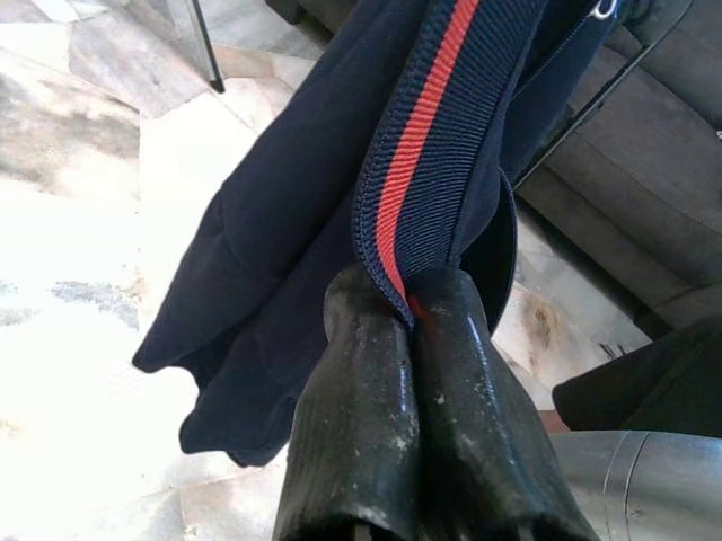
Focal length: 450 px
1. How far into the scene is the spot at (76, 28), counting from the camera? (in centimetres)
about 102.4cm
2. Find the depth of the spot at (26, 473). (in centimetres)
about 56.9cm
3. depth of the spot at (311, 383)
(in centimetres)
about 6.4cm
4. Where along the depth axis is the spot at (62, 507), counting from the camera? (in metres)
about 0.580m
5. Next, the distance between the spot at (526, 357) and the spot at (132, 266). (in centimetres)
about 87.6cm
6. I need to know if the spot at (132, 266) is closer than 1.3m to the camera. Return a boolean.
true
